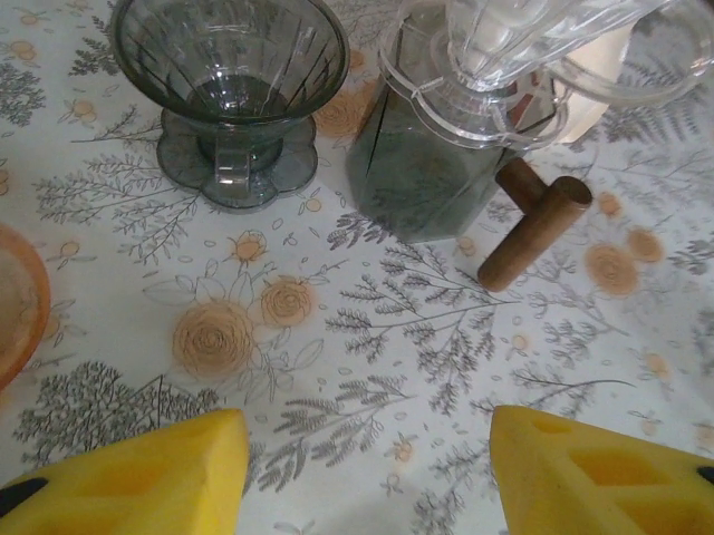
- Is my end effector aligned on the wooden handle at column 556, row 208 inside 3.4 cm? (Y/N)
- N
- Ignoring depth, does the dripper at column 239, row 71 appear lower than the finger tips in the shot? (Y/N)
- N.
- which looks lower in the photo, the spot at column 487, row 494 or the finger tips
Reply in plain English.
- In the photo, the spot at column 487, row 494 appears lower than the finger tips.
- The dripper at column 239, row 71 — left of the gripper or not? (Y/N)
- Y
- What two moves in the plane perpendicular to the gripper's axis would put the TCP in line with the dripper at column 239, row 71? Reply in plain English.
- You'd move 6.9 cm to the left and 6.5 cm up.
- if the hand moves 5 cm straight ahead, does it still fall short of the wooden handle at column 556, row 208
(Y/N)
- Y
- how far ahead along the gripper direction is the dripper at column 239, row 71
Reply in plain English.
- 19.0 cm ahead.
